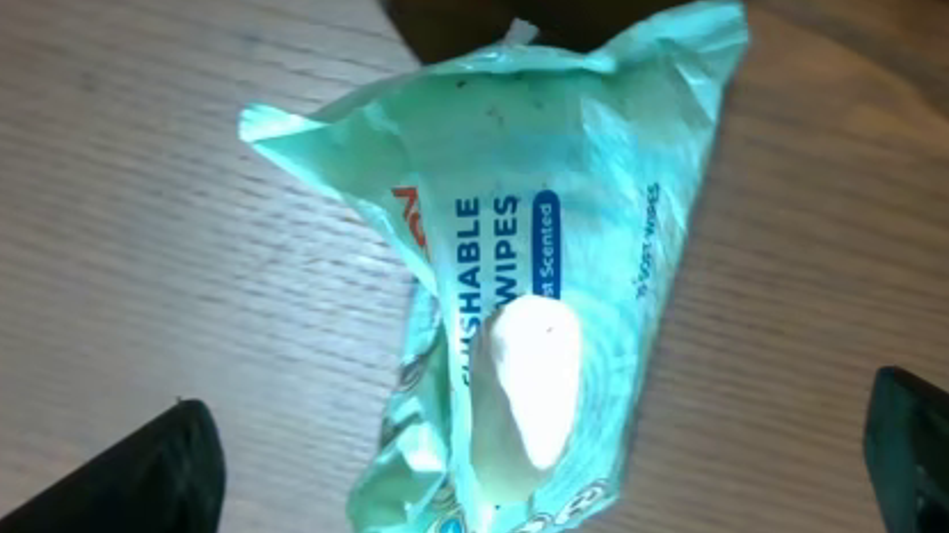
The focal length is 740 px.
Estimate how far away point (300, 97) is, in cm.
15.4
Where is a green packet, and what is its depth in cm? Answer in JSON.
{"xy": [515, 158], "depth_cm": 11.0}
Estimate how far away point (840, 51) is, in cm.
14.3
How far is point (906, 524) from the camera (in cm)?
8.6
